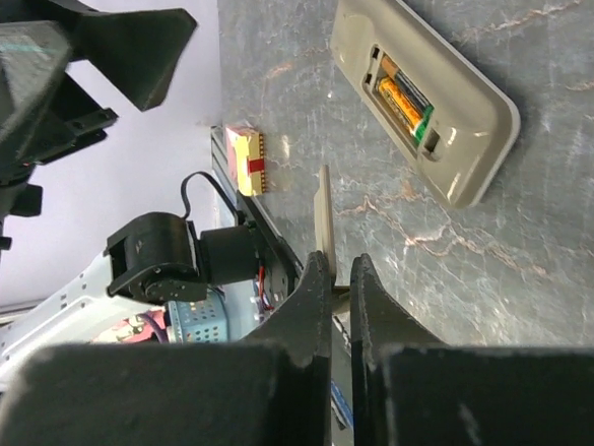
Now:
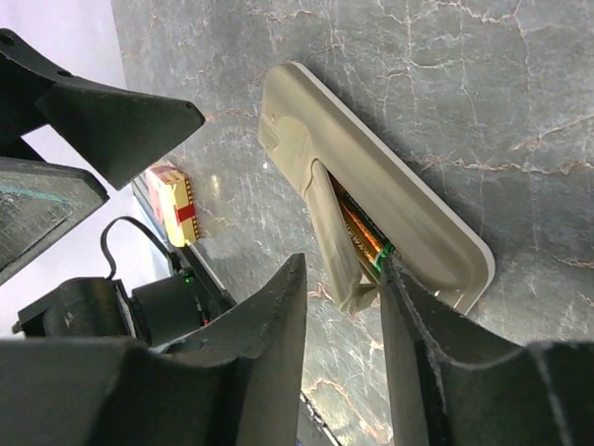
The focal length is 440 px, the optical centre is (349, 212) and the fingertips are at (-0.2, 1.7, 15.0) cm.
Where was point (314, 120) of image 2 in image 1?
[375, 11]
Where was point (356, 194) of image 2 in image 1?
[405, 68]
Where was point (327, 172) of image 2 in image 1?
[383, 53]
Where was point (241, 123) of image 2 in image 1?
[313, 61]
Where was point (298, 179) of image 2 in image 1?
[354, 72]
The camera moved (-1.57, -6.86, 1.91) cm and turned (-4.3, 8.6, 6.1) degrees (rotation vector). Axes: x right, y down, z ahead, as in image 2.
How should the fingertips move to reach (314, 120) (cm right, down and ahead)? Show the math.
Match in image 1: (375, 11)
Lens distortion: small
With the camera's turn undone = (375, 11) rotated by (4.3, -8.6, -6.1) degrees = (284, -30)
Shift in y = -30 − 120 = -150 px
Pixels from centre = -30 − 212 = -242 px
Depth = (focal length × move down − pixels from centre × move ahead) / shift = (440 × (-6.86) − (-242) × 1.91) / (-150) = (-3018.4 − (-462.22)) / (-150) = -2556.18 / (-150) = 17.0 cm
Right of the camera = (x − centre x) × depth / focal length = (314 − 349) × 17.0 / 440 = -1.4 cm
Down from the camera = (y − centre y) × depth / focal length = (120 − 212) × 17.0 / 440 = -3.6 cm
Offset = (right, down, depth) − fingertips = (-1.4, -3.6, 17.0) − (-0.2, 1.7, 15.0) = (-1.2, -5.3, 2.0) cm
Between the fingers? no
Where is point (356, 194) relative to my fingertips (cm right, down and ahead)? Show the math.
Match in image 1: (405, 68)
Lens distortion: small
With the camera's turn undone = (405, 68) rotated by (4.3, -8.6, -6.1) degrees = (322, 30)
Shift in y = 30 − 194 = -164 px
Pixels from centre = 30 − 212 = -182 px
Depth = (focal length × move down − pixels from centre × move ahead) / shift = (440 × (-6.86) − (-182) × 1.91) / (-164) = (-3018.4 − (-347.62)) / (-164) = -2670.78 / (-164) = 16.3 cm
Right of the camera = (x − centre x) × depth / focal length = (356 − 349) × 16.3 / 440 = 0.3 cm
Down from the camera = (y − centre y) × depth / focal length = (194 − 212) × 16.3 / 440 = -0.7 cm
Offset = (right, down, depth) − fingertips = (0.3, -0.7, 16.3) − (-0.2, 1.7, 15.0) = (0.5, -2.4, 1.3) cm
Between the fingers? no
